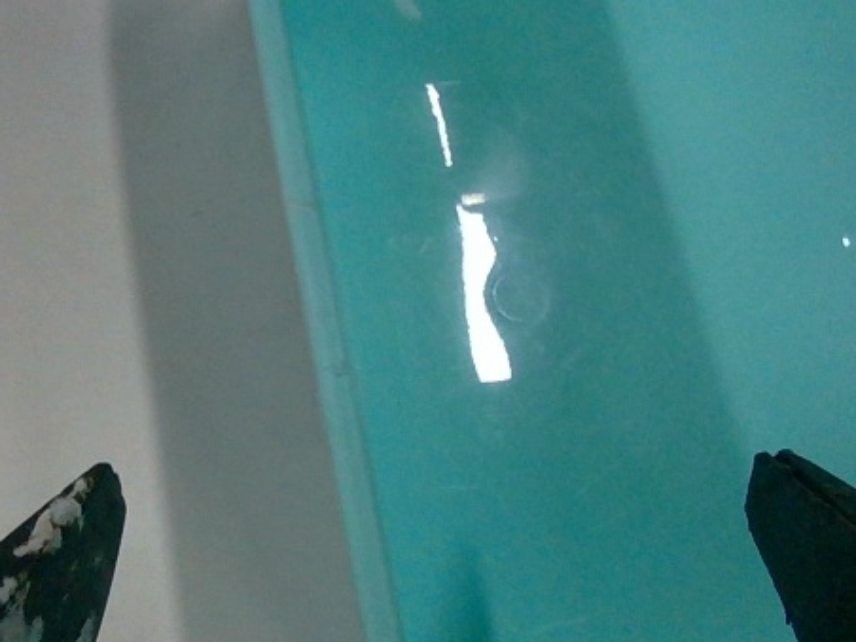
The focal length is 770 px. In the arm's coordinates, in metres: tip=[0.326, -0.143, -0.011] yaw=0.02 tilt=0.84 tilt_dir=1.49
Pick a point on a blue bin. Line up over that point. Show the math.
Blue bin: at (606, 222)
Where the gripper would land: (374, 513)
Offset right in the image ≈ 0.065 m
Offset up in the image ≈ 0.075 m
Image right, in the arm's axes = (cos(yaw), sin(yaw)) = (cos(0.02), sin(0.02)) = (1.000, 0.020)
Image up, in the arm's axes = (-sin(yaw), cos(yaw)) = (-0.020, 1.000)
Move = offset right × image right + offset up × image up = 0.065 × (1.000, 0.020) + 0.075 × (-0.020, 1.000) = (0.064, 0.076) m
New position = tip + move = (0.326, -0.143) + (0.064, 0.076) = (0.390, -0.067) m
Distance to move = √(0.064² + 0.076²) = 0.099 m
Lined up to begin with (within 0.02 m)? 0.099 ≥ 0.02, so no
